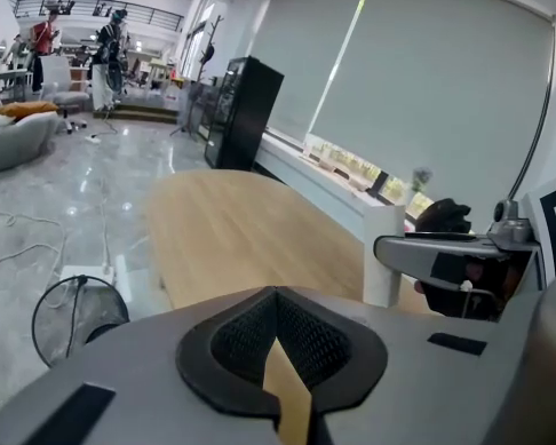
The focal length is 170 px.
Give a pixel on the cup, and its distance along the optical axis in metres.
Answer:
(381, 221), 0.154 metres

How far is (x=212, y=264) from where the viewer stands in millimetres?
263

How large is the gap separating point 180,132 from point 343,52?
243.0 centimetres

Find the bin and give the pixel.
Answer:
[73, 320]

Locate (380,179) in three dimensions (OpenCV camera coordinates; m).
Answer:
(0.830, -0.333, 1.257)

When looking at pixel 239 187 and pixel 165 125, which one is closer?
pixel 239 187

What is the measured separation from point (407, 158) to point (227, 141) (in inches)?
57.20

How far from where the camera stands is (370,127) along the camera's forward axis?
1.18 meters

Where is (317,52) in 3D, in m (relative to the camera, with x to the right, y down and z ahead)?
(0.436, -1.746, 1.269)

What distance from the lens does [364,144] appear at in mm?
1249

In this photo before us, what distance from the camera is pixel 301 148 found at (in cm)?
173.2

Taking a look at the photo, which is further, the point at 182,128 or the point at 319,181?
the point at 182,128

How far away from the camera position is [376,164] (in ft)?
3.99

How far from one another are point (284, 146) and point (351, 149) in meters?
0.70

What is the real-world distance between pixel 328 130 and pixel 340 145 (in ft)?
0.63

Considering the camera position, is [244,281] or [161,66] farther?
[161,66]

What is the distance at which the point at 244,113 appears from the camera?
126.5 centimetres

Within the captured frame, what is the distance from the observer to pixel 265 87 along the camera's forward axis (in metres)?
1.20

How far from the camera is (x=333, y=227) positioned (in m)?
0.52
